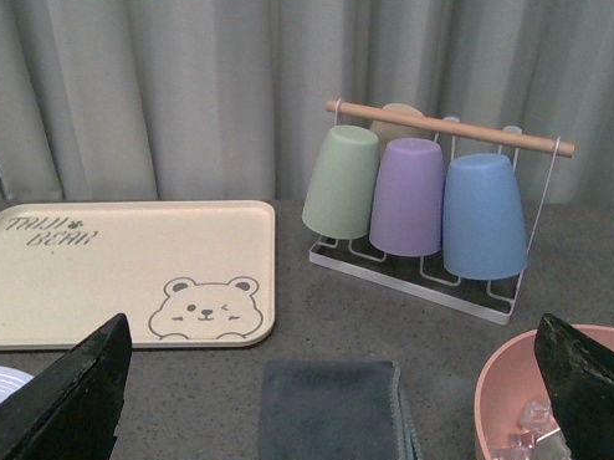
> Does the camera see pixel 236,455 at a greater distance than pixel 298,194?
Nope.
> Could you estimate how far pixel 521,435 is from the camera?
Roughly 360 mm.
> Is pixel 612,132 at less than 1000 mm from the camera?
Yep.
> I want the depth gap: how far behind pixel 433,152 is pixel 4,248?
Roughly 130 mm.
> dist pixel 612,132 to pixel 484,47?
Roughly 233 mm.
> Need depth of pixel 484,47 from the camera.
Roughly 647 mm.
